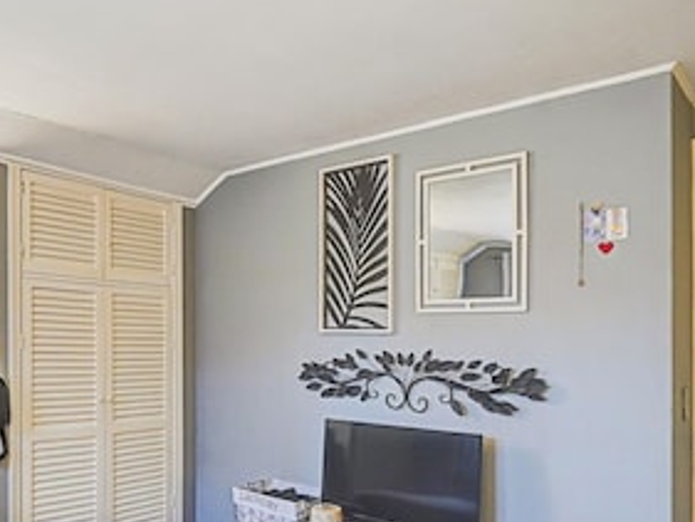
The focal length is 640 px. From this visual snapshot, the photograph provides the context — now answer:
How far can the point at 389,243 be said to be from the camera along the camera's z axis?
3164 mm

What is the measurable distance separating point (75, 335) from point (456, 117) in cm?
214

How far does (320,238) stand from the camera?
3420 mm

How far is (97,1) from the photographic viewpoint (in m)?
1.94

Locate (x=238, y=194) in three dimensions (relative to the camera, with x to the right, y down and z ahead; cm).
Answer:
(-67, -37, 380)

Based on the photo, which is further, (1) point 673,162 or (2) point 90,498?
(2) point 90,498

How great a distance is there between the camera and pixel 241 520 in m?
3.15

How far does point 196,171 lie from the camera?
376cm

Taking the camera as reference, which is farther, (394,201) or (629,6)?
(394,201)

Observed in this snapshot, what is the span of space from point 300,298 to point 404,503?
3.99 ft

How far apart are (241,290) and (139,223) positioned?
700 mm

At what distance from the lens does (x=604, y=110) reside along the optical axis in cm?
271

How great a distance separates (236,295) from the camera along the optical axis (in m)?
3.73

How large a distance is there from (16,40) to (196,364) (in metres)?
2.22

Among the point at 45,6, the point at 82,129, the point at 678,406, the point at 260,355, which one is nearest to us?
the point at 45,6

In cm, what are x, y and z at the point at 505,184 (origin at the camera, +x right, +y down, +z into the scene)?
(63, -29, 289)

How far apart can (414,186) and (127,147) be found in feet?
4.83

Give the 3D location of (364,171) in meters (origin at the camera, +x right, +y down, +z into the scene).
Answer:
(0.06, -0.41, 3.29)

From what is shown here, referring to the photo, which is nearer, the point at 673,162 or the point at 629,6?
the point at 629,6

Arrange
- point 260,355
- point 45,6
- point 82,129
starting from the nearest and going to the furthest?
point 45,6 < point 82,129 < point 260,355

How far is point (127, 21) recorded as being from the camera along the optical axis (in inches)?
81.2

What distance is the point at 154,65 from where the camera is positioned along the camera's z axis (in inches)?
94.1

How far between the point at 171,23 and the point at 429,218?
1453 mm
